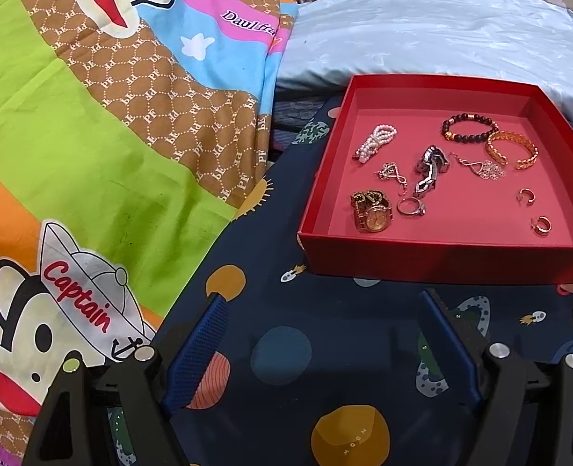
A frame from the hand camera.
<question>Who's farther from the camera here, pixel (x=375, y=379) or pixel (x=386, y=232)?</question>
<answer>pixel (x=386, y=232)</answer>
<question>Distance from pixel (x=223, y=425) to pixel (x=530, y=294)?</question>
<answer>0.22 m</answer>
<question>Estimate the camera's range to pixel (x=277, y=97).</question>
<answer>0.42 m</answer>
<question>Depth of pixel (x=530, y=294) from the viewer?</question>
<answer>0.14 m</answer>
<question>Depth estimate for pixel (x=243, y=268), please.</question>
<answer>0.23 m</answer>
